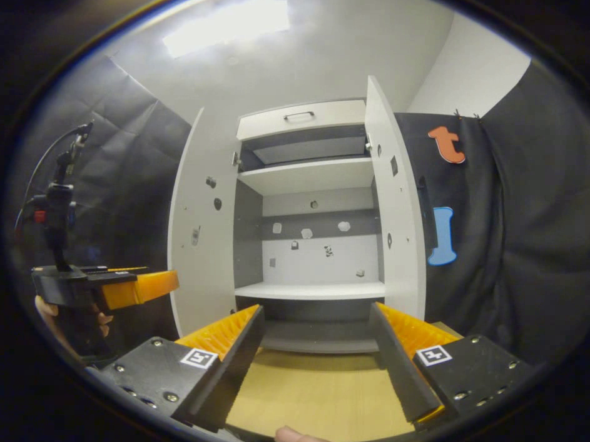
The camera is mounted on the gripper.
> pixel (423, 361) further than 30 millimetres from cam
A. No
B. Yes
B
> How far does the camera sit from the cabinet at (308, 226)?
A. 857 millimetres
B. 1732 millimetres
A
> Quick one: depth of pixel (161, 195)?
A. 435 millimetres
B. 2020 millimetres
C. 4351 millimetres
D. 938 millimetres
D
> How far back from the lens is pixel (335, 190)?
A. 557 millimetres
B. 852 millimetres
B
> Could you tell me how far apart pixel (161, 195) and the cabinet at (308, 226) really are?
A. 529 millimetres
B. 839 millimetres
B
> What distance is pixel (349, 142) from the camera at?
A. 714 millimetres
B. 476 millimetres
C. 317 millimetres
A
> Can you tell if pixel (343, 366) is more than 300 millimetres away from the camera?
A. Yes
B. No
A
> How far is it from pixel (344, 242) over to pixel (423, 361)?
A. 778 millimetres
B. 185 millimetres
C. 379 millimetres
A
